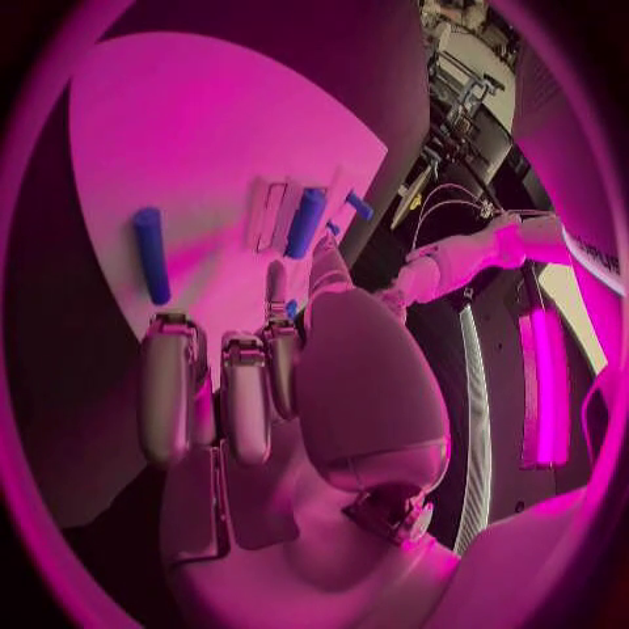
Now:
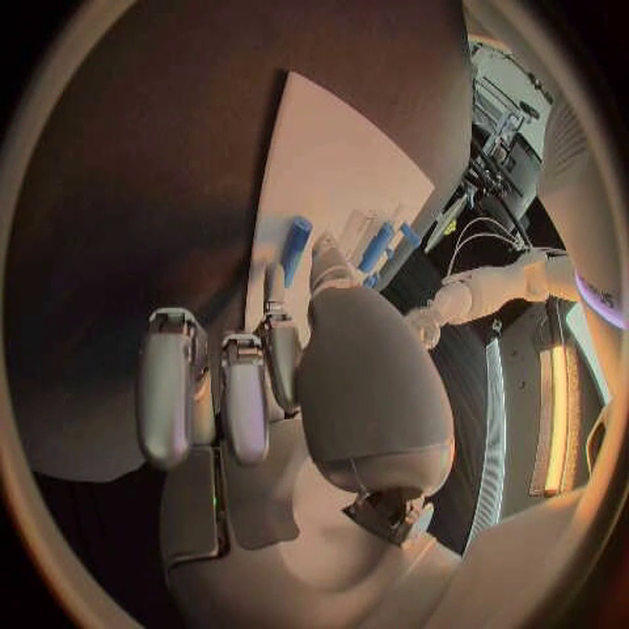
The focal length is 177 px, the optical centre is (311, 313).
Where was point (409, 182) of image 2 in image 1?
[348, 139]
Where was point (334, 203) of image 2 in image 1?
[216, 176]
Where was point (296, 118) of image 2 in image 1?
out of view
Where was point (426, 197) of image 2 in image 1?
[380, 161]
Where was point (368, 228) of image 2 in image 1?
[286, 201]
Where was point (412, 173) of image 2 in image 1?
[349, 126]
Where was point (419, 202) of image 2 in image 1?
[370, 167]
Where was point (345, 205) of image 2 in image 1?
[238, 175]
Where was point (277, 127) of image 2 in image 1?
out of view
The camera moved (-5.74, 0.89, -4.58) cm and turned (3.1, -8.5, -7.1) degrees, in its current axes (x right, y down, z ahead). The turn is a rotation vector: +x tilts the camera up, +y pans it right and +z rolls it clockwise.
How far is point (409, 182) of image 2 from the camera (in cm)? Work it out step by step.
In image 1: (348, 139)
Lens distortion: too large to triangulate
Depth ≈ 20.6 cm
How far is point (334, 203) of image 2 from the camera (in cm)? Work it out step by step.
In image 1: (216, 176)
Lens distortion: too large to triangulate
Depth ≈ 14.5 cm
